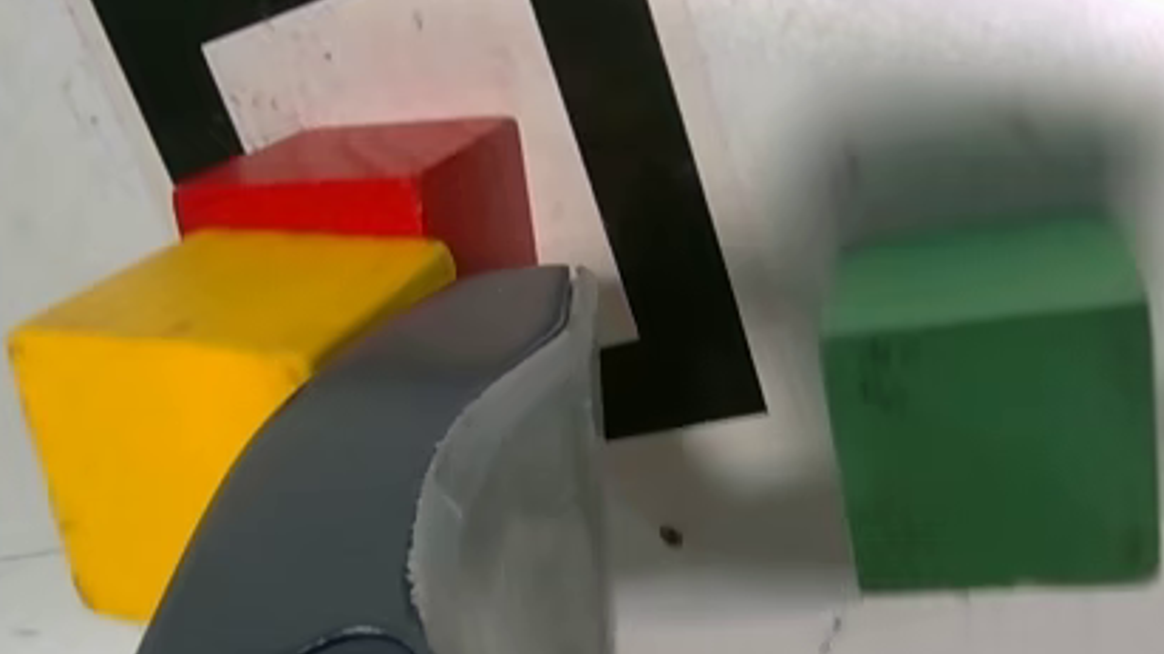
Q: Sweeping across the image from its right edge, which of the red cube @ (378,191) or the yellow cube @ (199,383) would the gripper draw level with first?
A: the red cube
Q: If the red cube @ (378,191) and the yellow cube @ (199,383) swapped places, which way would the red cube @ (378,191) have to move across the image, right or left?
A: left
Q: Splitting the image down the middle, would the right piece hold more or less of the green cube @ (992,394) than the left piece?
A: more
